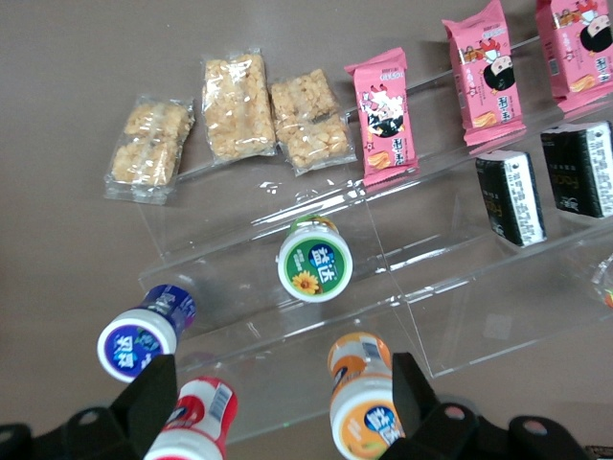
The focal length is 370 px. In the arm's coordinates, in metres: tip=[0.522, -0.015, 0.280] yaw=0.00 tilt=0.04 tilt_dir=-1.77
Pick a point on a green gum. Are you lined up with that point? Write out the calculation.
Green gum: at (315, 260)
Going straight down, the gripper lands at: (299, 275)
Gap right in the picture: about 0.012 m
Gap up in the picture: about 0.012 m
Picture right, in the arm's axes = (cos(yaw), sin(yaw)) = (cos(0.00), sin(0.00)) = (1.000, 0.000)
Picture up, in the arm's axes = (-sin(yaw), cos(yaw)) = (0.000, 1.000)
Move = gap right * picture right + gap up * picture up = 0.012 * (1.000, 0.000) + 0.012 * (0.000, 1.000) = (0.012, 0.012) m
Target = tip + move = (0.522, -0.015) + (0.012, 0.012) = (0.534, -0.003) m
Length of the move = sqrt(0.012^2 + 0.012^2) = 0.017 m
Lined up (within 0.02 m)? 0.017 < 0.02, so yes
